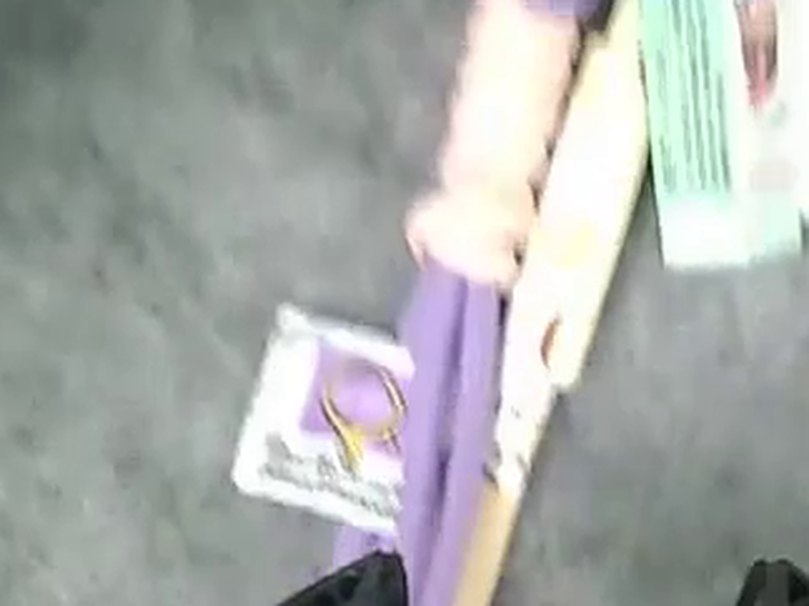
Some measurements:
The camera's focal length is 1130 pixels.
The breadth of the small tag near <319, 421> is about 2.3 centimetres.
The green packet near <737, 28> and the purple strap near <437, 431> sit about 7.2 centimetres from each other.
